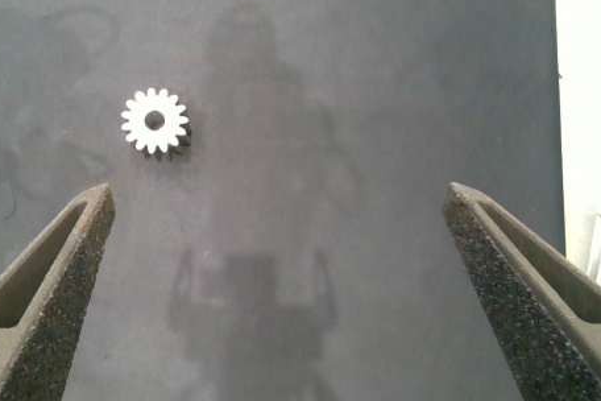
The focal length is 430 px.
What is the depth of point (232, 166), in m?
0.353
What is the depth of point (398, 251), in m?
0.353
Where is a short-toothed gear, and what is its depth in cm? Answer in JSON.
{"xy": [156, 125], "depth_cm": 34.0}
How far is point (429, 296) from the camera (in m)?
0.351
